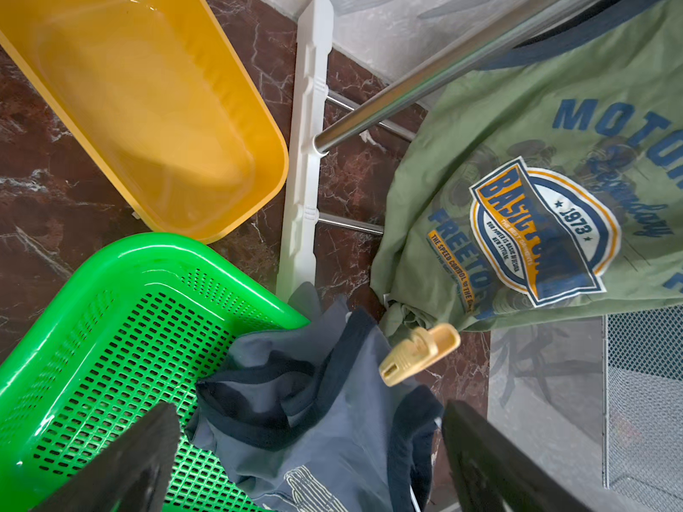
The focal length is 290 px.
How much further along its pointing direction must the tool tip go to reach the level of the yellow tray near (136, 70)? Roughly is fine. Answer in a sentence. The fingertips would draw level with the yellow tray near (136, 70) after a forward move of 28 centimeters.
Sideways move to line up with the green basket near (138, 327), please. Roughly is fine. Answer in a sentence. Lining my fingers up with the green basket near (138, 327) takes a sideways move of 17 centimeters left.
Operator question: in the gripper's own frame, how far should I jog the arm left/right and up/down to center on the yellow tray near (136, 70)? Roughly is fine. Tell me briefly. Go 18 centimeters left and 11 centimeters up.
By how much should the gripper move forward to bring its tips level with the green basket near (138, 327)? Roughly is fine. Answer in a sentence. The forward offset of the green basket near (138, 327) from the gripper's fingertips along the approach axis is 17 centimeters.
